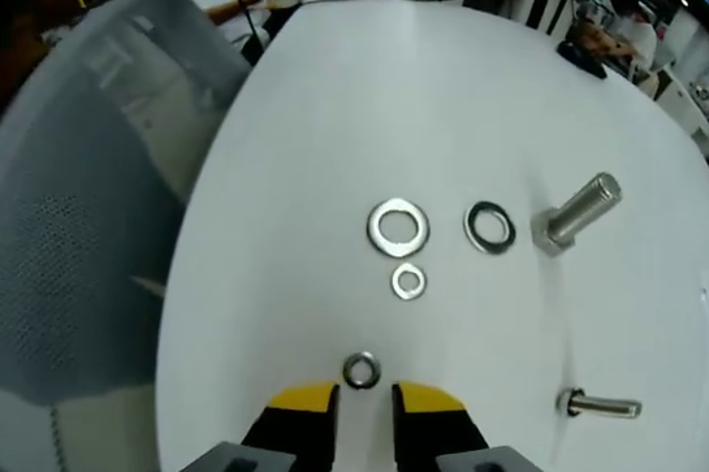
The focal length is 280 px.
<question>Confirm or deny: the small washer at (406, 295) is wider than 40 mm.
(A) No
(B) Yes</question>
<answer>(A) No</answer>
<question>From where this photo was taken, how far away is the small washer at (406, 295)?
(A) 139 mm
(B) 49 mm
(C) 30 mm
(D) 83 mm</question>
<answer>(A) 139 mm</answer>
